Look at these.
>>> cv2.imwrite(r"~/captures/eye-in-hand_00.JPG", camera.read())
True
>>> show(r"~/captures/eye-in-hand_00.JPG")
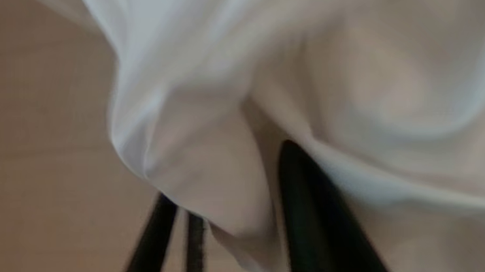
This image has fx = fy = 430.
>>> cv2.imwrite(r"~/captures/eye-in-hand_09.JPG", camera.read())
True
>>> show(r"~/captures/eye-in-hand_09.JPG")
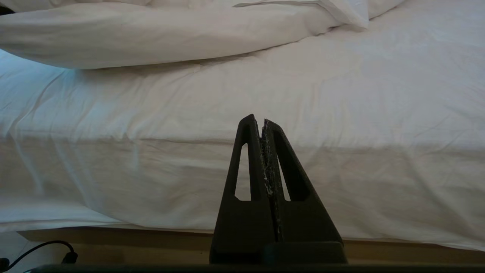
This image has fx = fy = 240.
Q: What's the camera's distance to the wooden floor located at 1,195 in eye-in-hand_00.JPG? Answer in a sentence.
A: The wooden floor located at 1,195 in eye-in-hand_00.JPG appears at a camera distance of 810 mm.
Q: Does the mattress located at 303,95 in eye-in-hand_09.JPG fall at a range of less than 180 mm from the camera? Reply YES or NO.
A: NO.
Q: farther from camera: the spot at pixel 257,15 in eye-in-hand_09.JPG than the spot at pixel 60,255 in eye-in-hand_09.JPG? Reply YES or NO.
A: NO.
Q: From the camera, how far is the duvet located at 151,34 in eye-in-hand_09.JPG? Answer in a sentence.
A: The depth at the duvet located at 151,34 in eye-in-hand_09.JPG is 367 mm.
